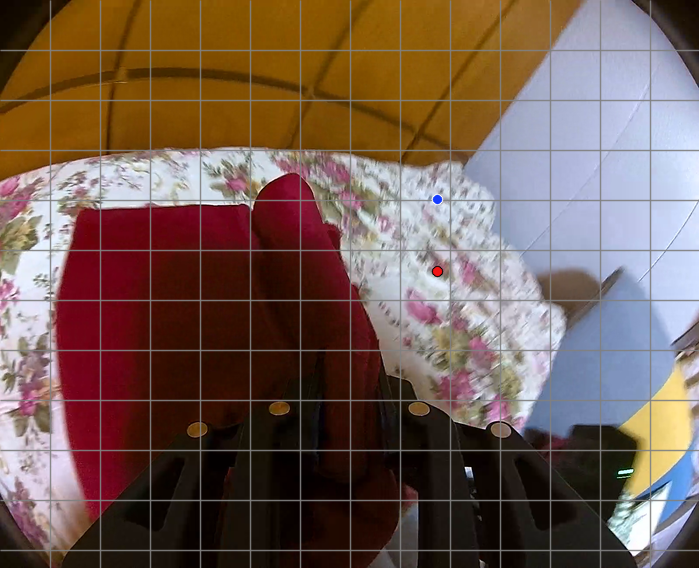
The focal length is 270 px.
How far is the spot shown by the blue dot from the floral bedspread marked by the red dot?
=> about 360 millimeters
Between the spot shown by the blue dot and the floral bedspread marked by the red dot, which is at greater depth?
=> the spot shown by the blue dot
